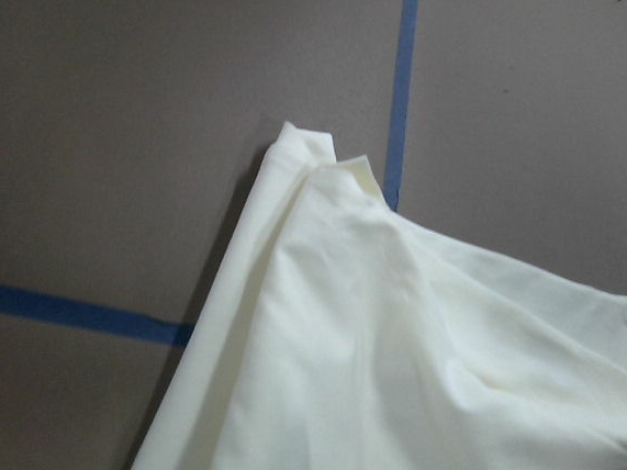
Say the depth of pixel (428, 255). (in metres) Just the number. 0.259
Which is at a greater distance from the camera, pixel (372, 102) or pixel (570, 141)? pixel (570, 141)
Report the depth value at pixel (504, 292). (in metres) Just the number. 0.275
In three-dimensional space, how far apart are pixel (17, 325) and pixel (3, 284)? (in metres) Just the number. 0.016
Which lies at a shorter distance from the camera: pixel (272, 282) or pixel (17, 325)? pixel (17, 325)
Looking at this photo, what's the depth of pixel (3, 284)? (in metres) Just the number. 0.185
